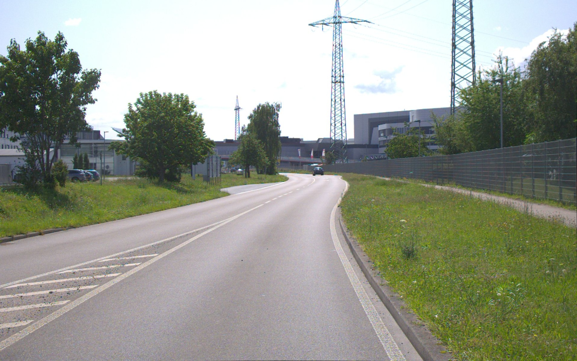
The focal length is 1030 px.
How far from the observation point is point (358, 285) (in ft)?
43.4

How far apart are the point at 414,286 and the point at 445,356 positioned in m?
3.46

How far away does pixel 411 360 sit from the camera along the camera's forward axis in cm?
823

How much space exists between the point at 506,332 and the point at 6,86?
35.2 meters

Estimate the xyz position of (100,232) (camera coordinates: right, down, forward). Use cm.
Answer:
(-478, 141, 2651)

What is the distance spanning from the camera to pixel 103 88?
139 feet

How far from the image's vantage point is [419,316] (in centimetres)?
975

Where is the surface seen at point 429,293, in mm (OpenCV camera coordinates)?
(1509, 1223, 10862)

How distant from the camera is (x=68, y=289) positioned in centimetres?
1315

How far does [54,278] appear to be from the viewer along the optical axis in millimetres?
14581

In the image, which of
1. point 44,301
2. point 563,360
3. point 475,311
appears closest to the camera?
point 563,360

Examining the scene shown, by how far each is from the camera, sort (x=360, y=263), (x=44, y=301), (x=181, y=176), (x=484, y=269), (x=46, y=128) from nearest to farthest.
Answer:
(x=44, y=301) → (x=484, y=269) → (x=360, y=263) → (x=46, y=128) → (x=181, y=176)

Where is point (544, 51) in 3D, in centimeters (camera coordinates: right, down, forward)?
(1482, -712, 5904)

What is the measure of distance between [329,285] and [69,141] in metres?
30.7

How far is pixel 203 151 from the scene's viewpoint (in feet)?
218

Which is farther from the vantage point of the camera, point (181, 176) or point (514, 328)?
point (181, 176)

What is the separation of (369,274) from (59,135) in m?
30.4

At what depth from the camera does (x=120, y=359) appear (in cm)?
830

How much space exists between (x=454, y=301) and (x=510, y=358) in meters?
2.77

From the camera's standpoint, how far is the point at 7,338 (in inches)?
366

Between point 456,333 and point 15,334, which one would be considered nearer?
point 456,333

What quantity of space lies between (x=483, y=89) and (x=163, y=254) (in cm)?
4693

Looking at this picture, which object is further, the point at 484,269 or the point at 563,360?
the point at 484,269
